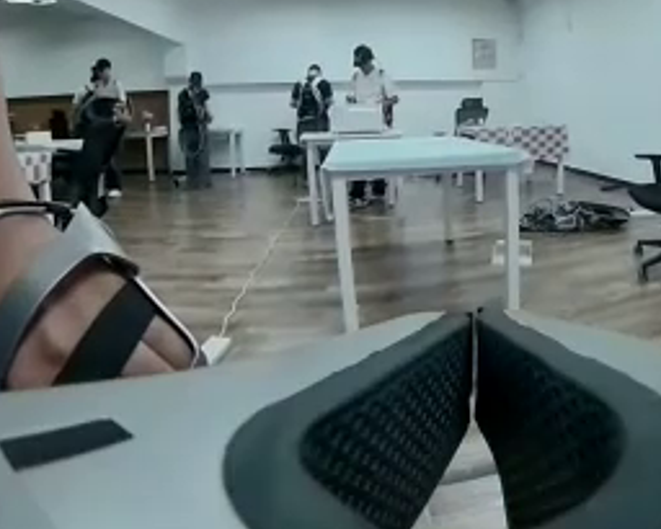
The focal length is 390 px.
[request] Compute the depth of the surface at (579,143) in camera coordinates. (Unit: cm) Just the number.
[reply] 399.6
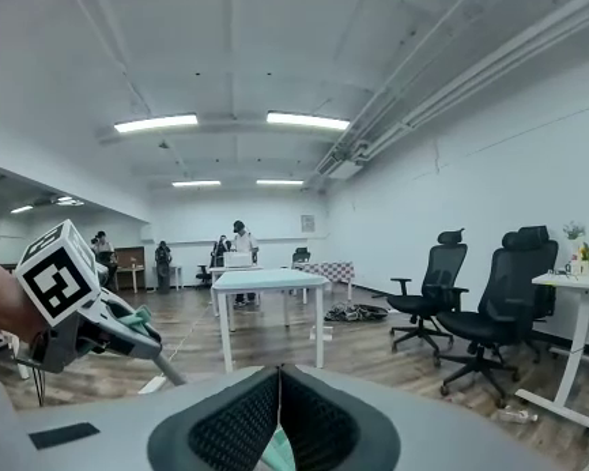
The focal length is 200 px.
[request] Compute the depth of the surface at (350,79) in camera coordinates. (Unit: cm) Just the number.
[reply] 286.3
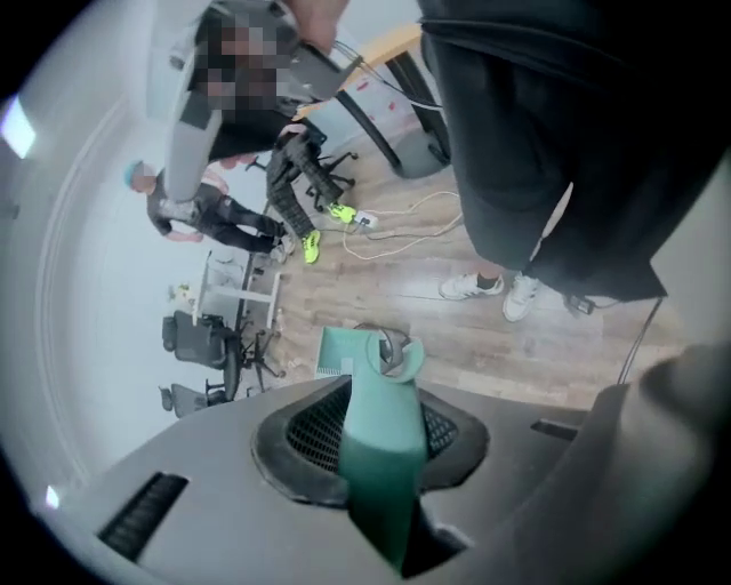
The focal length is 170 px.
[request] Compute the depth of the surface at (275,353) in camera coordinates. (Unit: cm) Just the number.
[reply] 154.9
